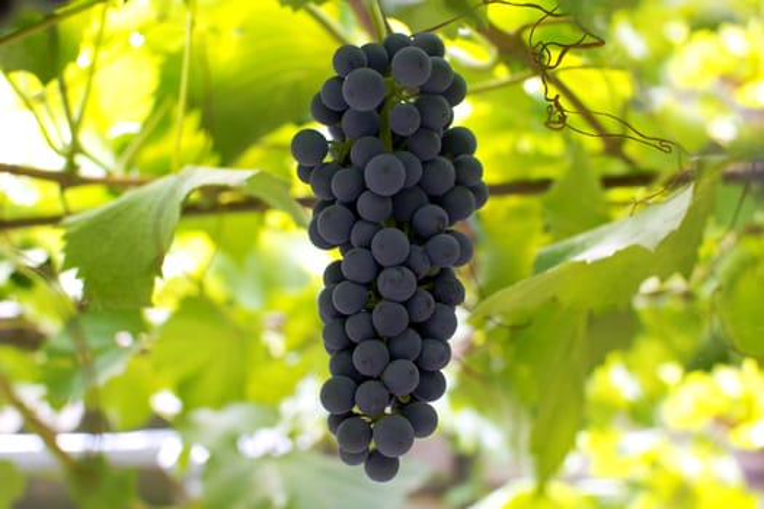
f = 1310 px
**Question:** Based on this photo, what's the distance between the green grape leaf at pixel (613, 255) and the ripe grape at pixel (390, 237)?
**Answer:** 13.6 cm.

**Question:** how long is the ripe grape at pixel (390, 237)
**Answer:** 16.5 cm.

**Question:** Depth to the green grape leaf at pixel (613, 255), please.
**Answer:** 57.5 cm.

